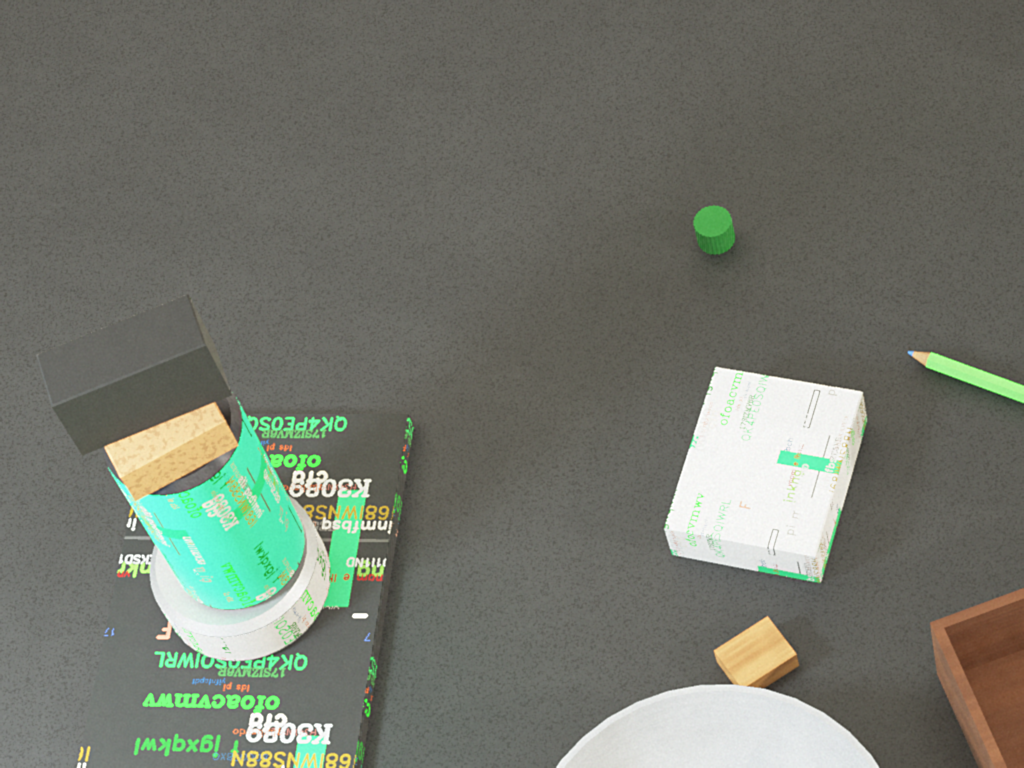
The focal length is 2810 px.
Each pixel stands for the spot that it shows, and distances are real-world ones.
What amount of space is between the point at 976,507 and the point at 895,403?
0.072 metres

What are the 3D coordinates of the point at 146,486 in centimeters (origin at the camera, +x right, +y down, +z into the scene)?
(-16.3, 4.6, 125.0)

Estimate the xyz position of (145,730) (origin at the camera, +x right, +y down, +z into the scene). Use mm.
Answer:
(-179, 170, 1374)

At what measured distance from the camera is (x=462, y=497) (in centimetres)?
142.0

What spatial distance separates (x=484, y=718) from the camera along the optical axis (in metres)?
1.353

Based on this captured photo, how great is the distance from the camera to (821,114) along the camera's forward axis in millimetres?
1503

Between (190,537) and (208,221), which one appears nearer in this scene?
(190,537)

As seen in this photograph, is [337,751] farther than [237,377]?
No

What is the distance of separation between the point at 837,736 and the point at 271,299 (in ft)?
1.376

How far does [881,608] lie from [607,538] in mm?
142

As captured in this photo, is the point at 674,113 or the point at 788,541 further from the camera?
the point at 674,113

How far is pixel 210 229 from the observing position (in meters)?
1.541

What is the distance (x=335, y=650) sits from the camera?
137.7cm

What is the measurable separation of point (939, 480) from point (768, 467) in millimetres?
86

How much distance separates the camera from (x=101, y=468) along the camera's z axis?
1471 millimetres

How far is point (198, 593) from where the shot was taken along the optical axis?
1.348m

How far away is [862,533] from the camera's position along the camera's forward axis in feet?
4.484
